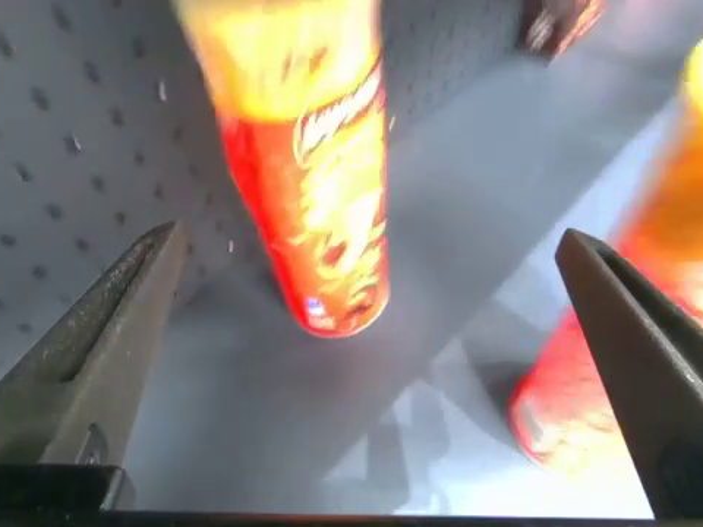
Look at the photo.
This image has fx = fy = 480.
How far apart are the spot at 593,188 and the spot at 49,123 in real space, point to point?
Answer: Roughly 383 mm in a straight line.
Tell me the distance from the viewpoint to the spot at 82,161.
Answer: It's 228 mm away.
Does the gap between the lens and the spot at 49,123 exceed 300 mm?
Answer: nope
